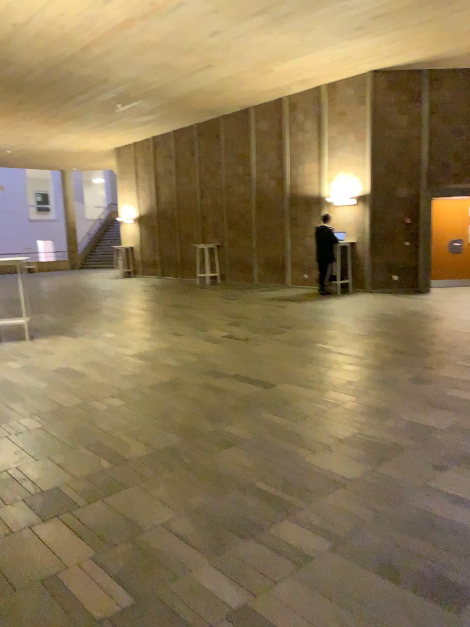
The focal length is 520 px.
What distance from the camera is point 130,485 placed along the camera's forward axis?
3.04 m

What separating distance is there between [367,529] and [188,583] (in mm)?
901

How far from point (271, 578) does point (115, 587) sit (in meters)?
0.64

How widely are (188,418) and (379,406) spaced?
1.54 metres

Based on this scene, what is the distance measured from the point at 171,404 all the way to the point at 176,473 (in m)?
1.35

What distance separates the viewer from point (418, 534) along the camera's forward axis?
8.07ft

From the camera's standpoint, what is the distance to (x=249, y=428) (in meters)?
3.83

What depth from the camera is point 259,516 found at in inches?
103

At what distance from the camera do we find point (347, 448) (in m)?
3.45

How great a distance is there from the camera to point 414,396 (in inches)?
175

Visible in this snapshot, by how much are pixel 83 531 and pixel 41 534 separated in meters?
0.20

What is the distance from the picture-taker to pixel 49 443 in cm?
368

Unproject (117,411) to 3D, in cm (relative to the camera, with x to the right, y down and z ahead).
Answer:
(-97, 87, 433)

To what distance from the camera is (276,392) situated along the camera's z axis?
15.5ft

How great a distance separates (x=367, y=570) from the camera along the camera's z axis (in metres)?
2.18

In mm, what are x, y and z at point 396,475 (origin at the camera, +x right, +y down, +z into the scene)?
(954, 989, 3059)

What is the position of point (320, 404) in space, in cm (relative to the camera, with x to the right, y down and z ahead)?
(72, 81, 434)
